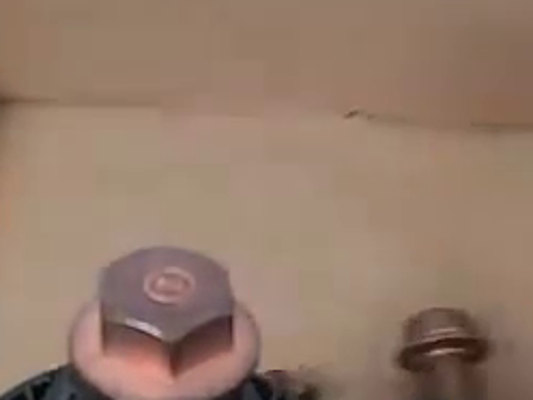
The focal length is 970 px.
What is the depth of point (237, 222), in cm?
26.3
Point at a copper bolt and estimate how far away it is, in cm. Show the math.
Location: (441, 338)
Endpoints: (435, 391), (450, 309)
Size in pixels = sqrt((450 - 435)**2 + (391 - 309)**2) = 83 px
Physical size ~ 2.0 cm
Depth = focal length * physical size / size in pixels = 970 * 2.0 / 83 = 23.4 cm
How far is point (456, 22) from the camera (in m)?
0.244
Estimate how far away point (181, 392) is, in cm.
11.3
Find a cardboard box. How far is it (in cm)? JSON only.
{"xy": [390, 115], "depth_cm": 27.3}
